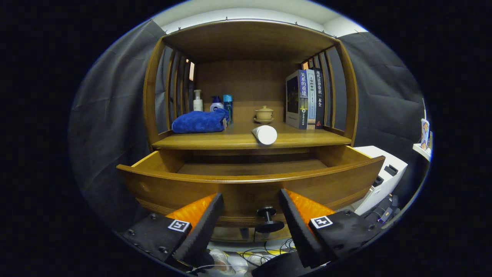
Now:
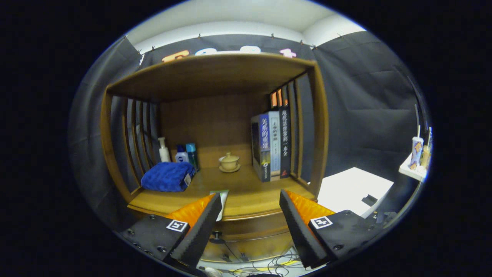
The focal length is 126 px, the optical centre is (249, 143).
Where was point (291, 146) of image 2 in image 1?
[325, 100]
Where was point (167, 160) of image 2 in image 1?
[200, 110]
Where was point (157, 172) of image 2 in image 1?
[191, 116]
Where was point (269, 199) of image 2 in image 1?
[310, 137]
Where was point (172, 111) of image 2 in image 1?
[210, 69]
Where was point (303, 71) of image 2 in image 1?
[331, 44]
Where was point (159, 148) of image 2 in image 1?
[194, 99]
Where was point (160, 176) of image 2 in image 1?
[195, 118]
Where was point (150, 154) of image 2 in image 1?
[185, 102]
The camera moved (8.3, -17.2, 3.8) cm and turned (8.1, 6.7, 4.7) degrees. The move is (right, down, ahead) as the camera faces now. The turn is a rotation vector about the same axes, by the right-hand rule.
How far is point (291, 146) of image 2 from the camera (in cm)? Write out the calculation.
Same point in image 1: (325, 100)
Lens distortion: too large to triangulate
Depth ≈ 41.9 cm
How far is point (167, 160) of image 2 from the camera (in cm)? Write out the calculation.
Same point in image 1: (200, 110)
Lens distortion: too large to triangulate
Depth ≈ 52.4 cm
